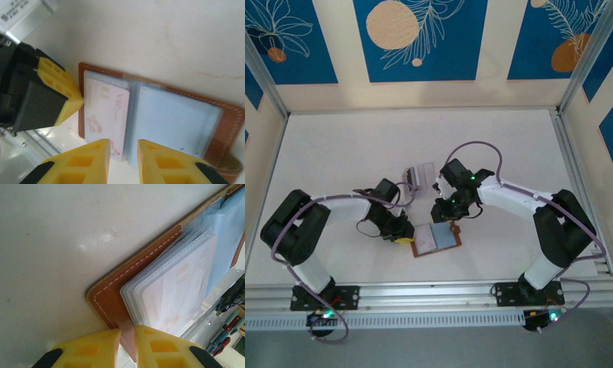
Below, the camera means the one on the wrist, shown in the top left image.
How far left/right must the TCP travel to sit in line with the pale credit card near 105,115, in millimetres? 19 millimetres to the left
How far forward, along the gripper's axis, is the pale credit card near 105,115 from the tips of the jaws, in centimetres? about 6.2 centimetres
